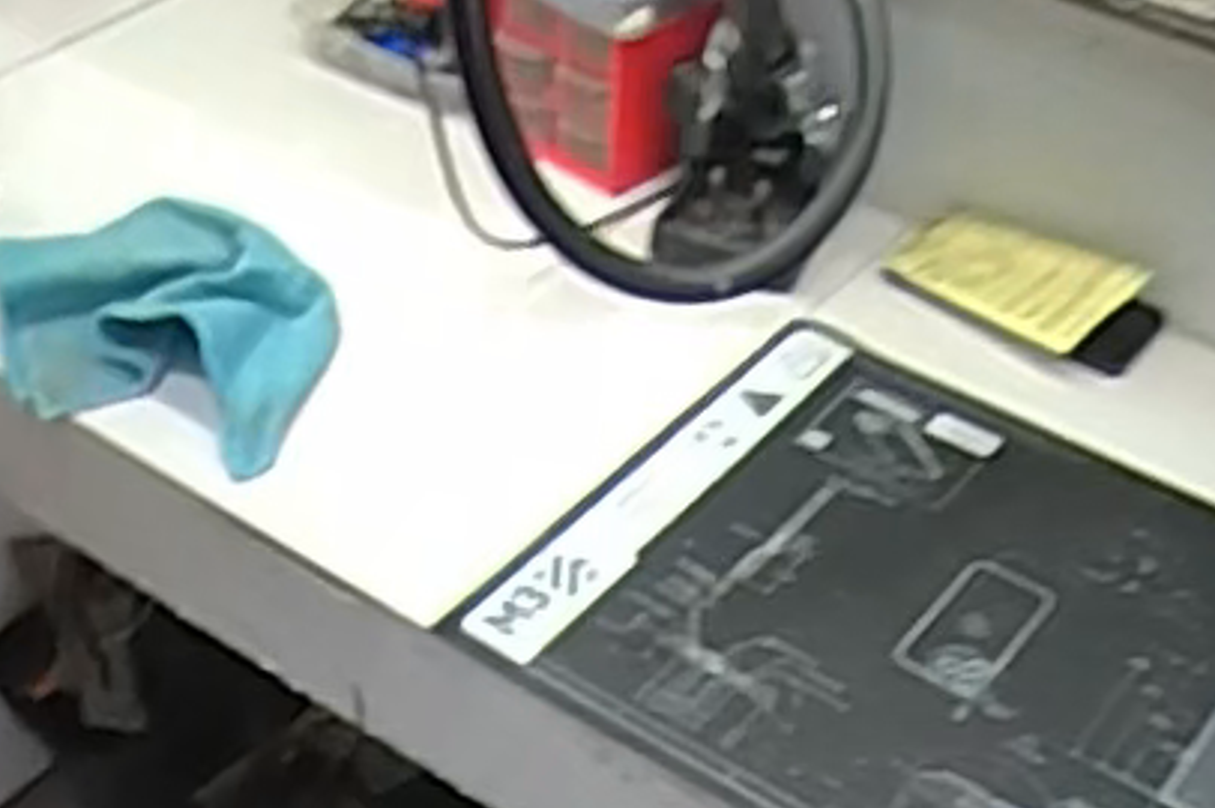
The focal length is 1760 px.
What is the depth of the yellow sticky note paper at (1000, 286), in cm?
105.8
